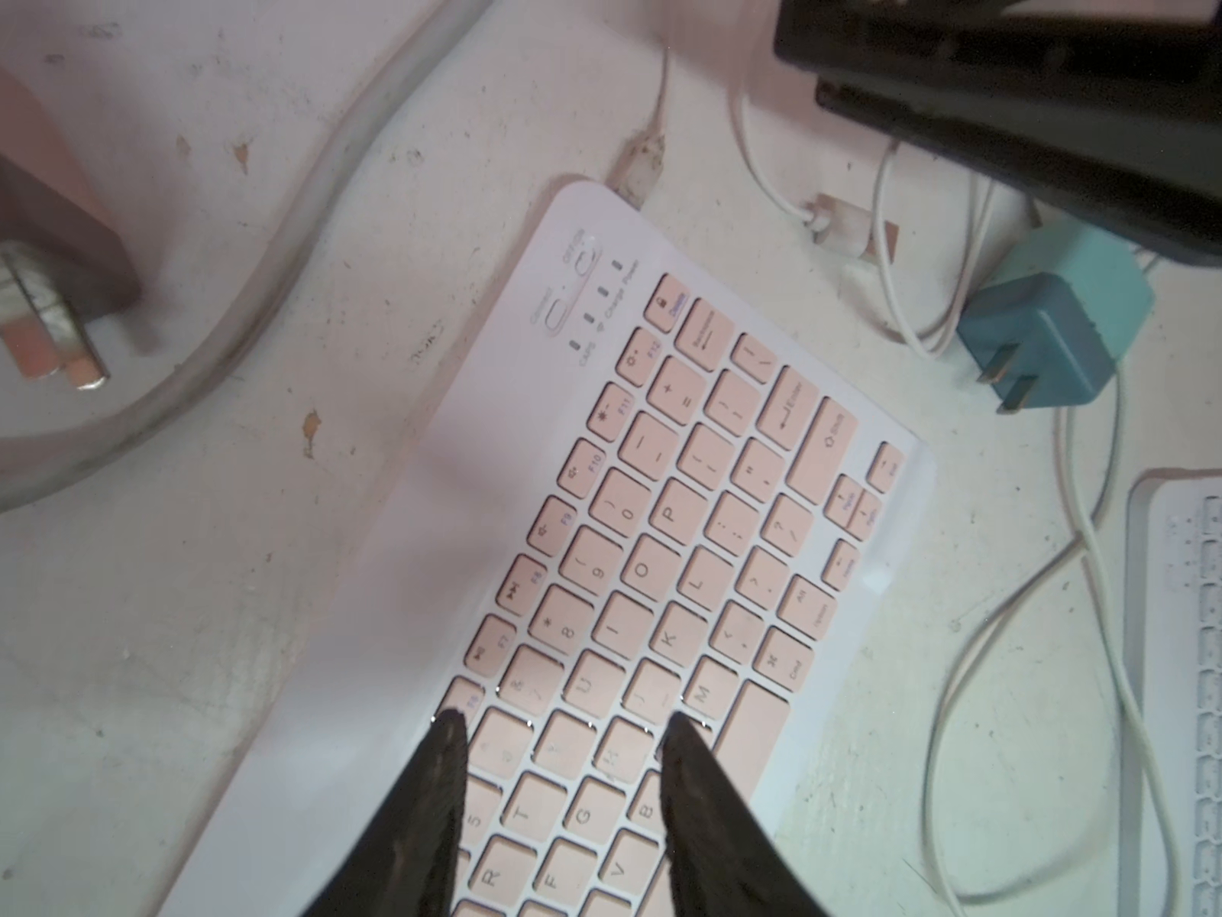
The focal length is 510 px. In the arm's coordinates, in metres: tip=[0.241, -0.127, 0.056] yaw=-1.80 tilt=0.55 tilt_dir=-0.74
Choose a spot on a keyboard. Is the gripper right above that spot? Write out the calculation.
Keyboard: pixel (633, 549)
Spot straight below the gripper: (511, 652)
Error right in the picture ≈ 0.035 m
Error up in the picture ≈ 0.025 m
Picture right, in the arm's axes = (cos(yaw), sin(yaw)) = (cos(-1.80), sin(-1.80)) = (-0.227, -0.974)
Picture up, in the arm's axes = (-sin(yaw), cos(yaw)) = (0.974, -0.227)
Move = error right × picture right + error up × picture up = 0.035 × (-0.227, -0.974) + 0.025 × (0.974, -0.227) = (0.016, -0.040) m
Target = tip + move = (0.241, -0.127) + (0.016, -0.040) = (0.257, -0.167) m
Distance to move = √(0.016² + (-0.040)²) = 0.043 m
Lined up (within 0.02 m)? 0.043 ≥ 0.02, so no
